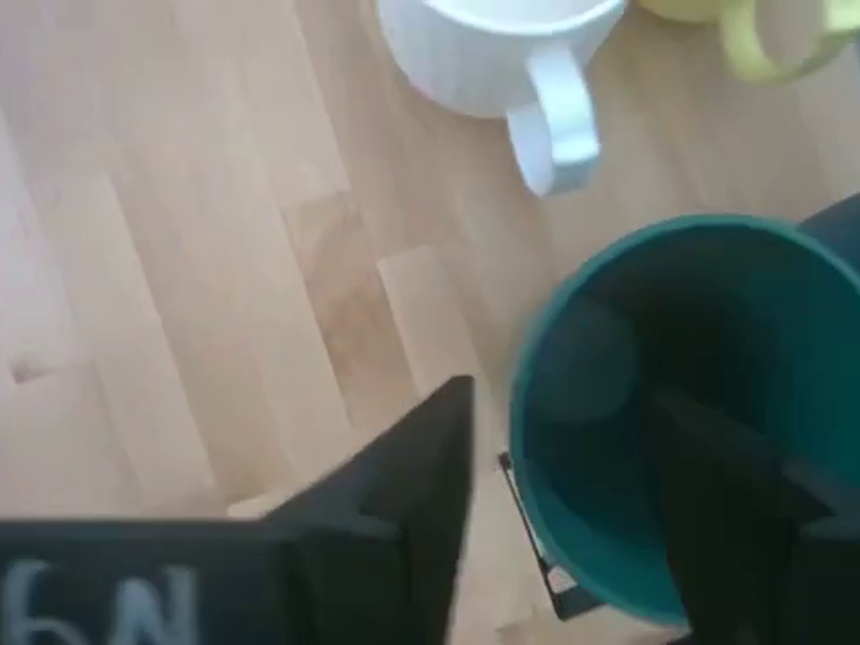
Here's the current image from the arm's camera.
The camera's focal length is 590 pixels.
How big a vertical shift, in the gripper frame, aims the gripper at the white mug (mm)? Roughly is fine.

Up by 69 mm

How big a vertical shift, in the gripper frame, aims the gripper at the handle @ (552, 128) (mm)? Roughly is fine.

Up by 50 mm

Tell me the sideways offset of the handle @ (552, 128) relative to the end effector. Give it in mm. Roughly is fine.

Right by 5 mm

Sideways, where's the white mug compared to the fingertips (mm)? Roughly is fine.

Left by 11 mm

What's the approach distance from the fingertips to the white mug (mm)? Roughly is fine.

About 79 mm

